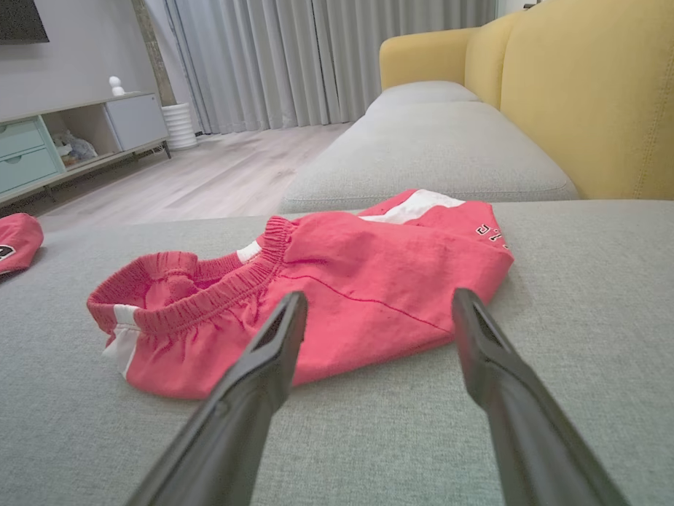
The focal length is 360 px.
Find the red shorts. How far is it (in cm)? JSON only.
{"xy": [345, 286], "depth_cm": 24.1}
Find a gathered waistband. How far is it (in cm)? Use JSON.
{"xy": [213, 294], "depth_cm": 22.1}
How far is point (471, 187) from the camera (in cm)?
61.3
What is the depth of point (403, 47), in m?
2.525
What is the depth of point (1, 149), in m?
1.671
